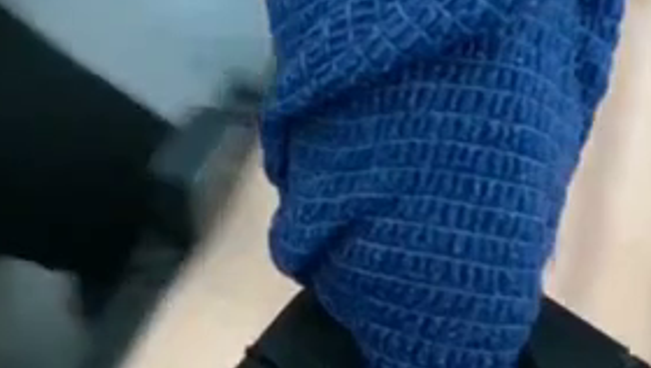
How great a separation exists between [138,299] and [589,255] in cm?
22.2

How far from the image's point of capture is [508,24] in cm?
7.5

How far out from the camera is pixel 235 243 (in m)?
0.35

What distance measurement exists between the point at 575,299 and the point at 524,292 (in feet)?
1.01

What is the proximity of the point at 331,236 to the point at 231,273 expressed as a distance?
0.863 ft

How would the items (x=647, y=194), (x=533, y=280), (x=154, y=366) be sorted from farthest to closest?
(x=647, y=194) → (x=154, y=366) → (x=533, y=280)

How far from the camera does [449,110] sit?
77 millimetres

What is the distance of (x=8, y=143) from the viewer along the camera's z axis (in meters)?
0.36

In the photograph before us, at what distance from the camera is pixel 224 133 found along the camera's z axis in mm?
316

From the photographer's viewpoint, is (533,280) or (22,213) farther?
(22,213)

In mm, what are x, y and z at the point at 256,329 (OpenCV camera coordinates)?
(-29, 62, 326)

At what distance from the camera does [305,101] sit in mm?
80

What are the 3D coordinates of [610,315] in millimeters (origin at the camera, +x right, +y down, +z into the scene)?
(137, 63, 361)

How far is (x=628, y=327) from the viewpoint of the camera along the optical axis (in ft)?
1.18

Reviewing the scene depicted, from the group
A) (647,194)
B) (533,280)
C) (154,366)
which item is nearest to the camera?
(533,280)

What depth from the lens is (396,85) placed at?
0.257ft

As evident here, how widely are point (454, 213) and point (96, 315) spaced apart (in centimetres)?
27.6

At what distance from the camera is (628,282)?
374 millimetres

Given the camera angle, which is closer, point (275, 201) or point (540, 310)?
point (540, 310)

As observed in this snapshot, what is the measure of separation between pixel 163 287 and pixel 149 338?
0.02 metres

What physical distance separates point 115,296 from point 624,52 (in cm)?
34.7

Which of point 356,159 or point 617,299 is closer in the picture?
point 356,159

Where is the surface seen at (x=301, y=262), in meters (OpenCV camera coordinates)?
(-0.003, 0.009, 0.083)
